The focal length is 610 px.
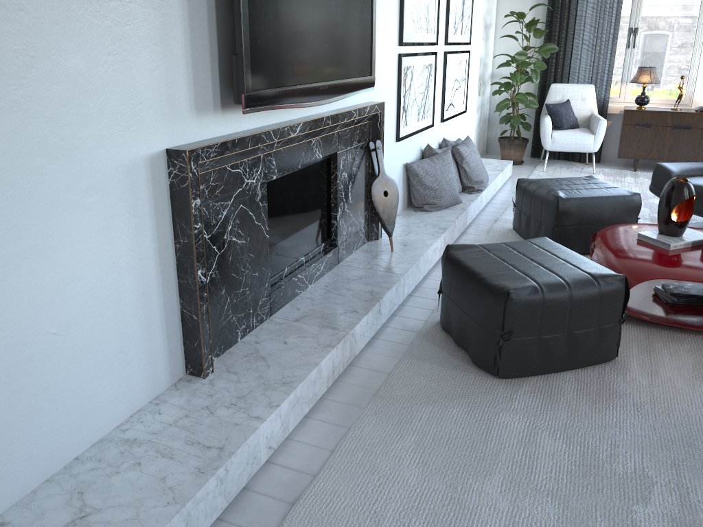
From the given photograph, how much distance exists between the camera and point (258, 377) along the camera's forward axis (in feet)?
6.69

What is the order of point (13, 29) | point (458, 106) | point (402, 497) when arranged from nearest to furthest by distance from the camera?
point (13, 29) < point (402, 497) < point (458, 106)

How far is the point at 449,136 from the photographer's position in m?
4.98

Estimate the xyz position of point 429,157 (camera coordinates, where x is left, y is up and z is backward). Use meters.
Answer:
(-0.53, 0.56, -4.15)

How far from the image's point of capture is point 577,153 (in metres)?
6.50

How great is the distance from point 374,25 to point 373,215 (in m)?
1.02

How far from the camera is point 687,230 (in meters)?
3.04

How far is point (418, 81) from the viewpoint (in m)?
3.97

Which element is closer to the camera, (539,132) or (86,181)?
(86,181)

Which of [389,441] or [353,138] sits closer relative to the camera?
[389,441]

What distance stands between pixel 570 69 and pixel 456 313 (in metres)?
4.76

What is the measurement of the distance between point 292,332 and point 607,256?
1.54m

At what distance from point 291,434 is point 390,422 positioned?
13.2 inches

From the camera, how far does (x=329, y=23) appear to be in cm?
245

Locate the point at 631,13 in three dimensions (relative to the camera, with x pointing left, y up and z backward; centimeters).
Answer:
(-281, 226, -609)

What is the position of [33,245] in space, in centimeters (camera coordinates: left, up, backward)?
(75, -1, -143)

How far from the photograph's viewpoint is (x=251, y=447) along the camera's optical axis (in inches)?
68.6

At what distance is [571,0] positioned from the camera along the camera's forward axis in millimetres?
6193

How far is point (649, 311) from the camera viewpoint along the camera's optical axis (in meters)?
2.88

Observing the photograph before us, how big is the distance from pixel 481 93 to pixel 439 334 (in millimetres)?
4373

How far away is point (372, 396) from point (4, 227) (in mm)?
1342

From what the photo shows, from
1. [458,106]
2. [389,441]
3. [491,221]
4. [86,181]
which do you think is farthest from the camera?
[458,106]
